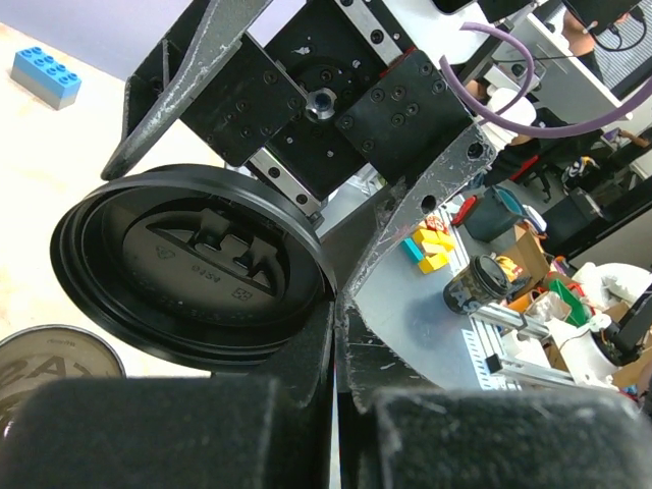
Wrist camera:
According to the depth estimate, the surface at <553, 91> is 0.97 m from the camera.
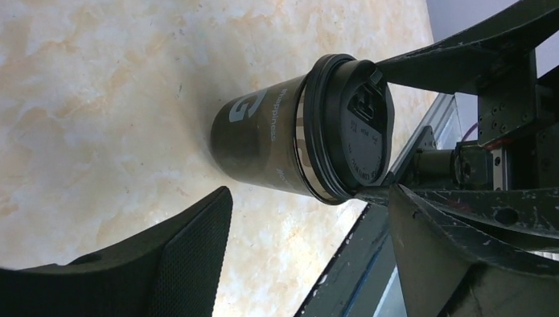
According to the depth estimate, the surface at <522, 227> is 0.14 m from the camera.
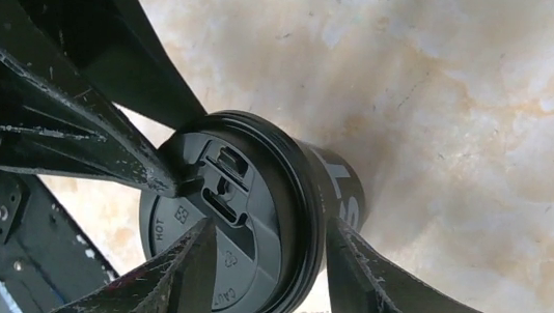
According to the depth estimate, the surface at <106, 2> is 0.18 m from the camera.
